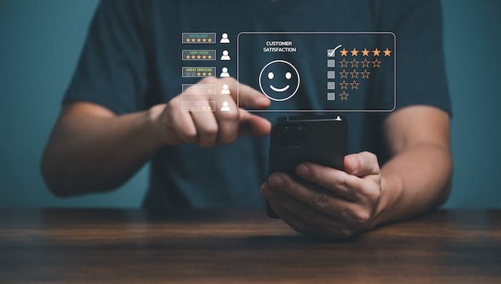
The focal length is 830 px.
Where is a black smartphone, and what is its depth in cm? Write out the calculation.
Location: (306, 144)
Opposite edges: (269, 161), (346, 125)
Apparent size = √((346 - 269)² + (161 - 125)²) = 85 px
True size ≈ 8.3 cm
Depth = focal length × true size / apparent size = 830 × 8.3 / 85 = 81.0 cm
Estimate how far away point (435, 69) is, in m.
1.006
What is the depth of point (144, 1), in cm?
101.5
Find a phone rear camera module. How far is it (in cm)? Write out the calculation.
Location: (292, 136)
Opposite edges: (276, 138), (308, 133)
Apparent size = √((308 - 276)² + (138 - 133)²) = 32 px
True size ≈ 3.1 cm
Depth = focal length × true size / apparent size = 830 × 3.1 / 32 = 80.4 cm
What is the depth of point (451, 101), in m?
1.042
